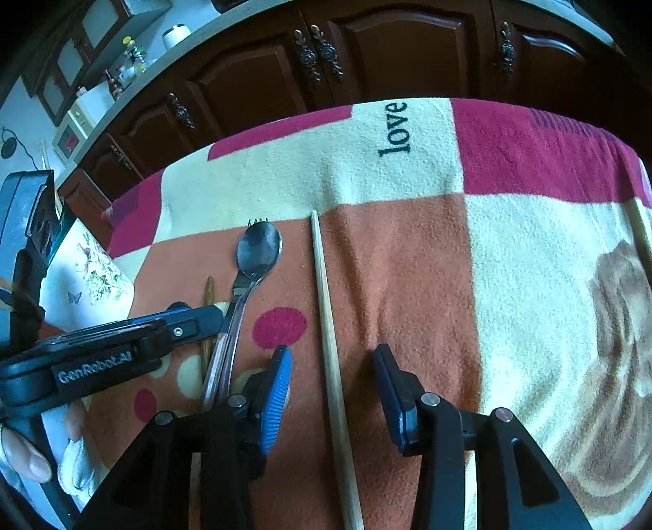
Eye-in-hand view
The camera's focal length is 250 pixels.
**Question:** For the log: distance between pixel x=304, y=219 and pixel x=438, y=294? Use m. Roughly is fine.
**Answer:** 0.12

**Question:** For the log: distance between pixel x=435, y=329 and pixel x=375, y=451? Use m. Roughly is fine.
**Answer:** 0.07

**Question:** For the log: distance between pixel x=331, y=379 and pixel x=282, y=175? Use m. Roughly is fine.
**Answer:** 0.17

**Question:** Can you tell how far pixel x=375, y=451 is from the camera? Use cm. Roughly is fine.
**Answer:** 10

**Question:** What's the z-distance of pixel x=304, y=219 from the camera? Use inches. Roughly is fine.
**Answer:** 8

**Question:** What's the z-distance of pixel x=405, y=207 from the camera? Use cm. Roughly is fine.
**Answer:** 16

